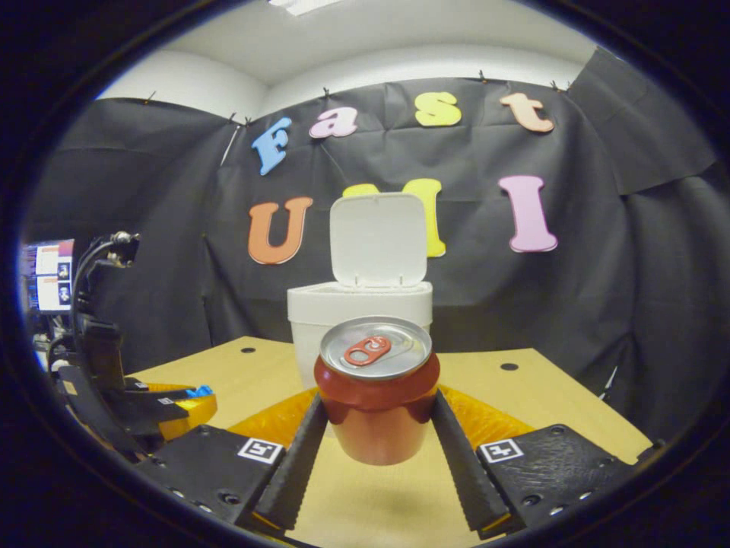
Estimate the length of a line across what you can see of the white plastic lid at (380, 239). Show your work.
Real span ~ 19.4 cm
Opposite edges: (330, 239), (426, 239)
Span in pixels = 426 - 330 = 96 px
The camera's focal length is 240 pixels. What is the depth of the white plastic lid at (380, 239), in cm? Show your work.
Distance from the camera = focal length * real span / span in pixels = 240 * 19.4 / 96 = 48.5 cm
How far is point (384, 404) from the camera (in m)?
0.09
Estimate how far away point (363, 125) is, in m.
0.85
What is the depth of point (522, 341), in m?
0.72
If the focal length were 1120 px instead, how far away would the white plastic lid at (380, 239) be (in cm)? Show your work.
Distance from the camera = focal length * real span / span in pixels = 1120 * 19.4 / 96 = 226.3 cm
